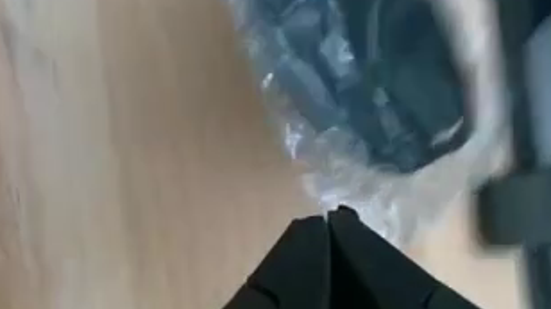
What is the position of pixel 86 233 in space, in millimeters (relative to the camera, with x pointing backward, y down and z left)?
(-131, 18, 43)

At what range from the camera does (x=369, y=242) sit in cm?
9.2

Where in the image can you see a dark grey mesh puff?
(356, 34)

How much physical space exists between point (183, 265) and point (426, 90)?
0.085m

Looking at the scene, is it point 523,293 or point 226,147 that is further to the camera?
point 523,293

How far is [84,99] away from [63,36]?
15 mm

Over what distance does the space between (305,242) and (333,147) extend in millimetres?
69

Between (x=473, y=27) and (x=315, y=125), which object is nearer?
(x=315, y=125)

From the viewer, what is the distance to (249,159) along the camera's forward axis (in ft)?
0.493

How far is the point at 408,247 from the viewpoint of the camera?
0.173 m

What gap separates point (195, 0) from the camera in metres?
0.145

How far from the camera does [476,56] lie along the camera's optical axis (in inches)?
7.49

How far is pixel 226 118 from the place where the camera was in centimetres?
14.8

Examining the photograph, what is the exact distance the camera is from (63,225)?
0.424 ft

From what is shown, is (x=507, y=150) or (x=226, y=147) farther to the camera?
(x=507, y=150)

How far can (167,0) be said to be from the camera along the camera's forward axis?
0.464 feet

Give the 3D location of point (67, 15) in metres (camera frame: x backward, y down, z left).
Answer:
(-0.130, -0.032, 0.048)

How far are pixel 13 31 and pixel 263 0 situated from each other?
0.062 m
